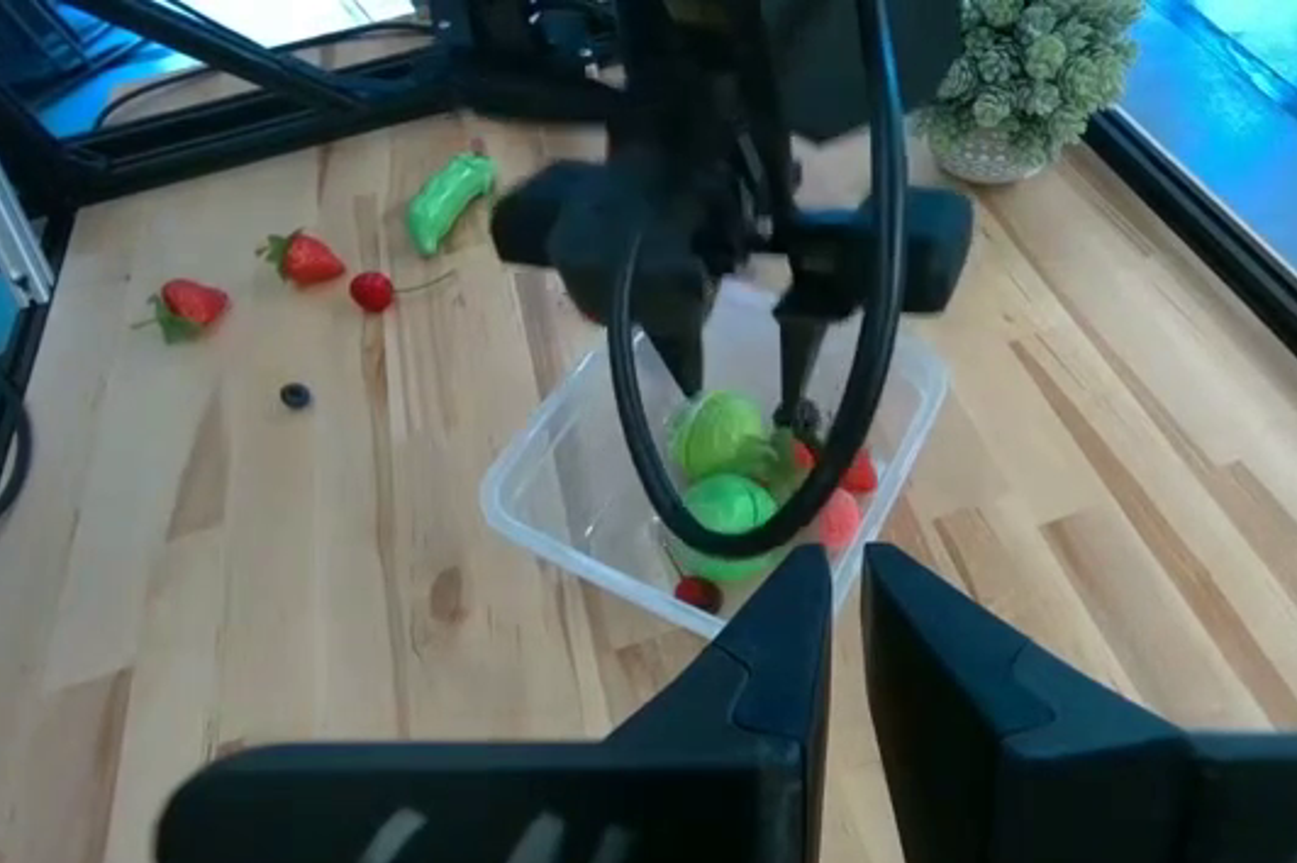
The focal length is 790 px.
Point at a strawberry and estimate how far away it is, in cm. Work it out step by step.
Pixel: (308, 264)
Edges: (274, 234), (325, 280)
Span in pixels = √((325 - 274)² + (280 - 234)²) = 69 px
Actual span ≈ 4.8 cm
Distance = focal length · actual span / span in pixels = 790 · 4.8 / 69 = 55.0 cm
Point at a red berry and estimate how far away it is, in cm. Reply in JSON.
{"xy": [698, 593], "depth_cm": 37.5}
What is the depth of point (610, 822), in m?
0.035
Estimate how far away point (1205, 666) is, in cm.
34.7
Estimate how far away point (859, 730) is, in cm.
35.3
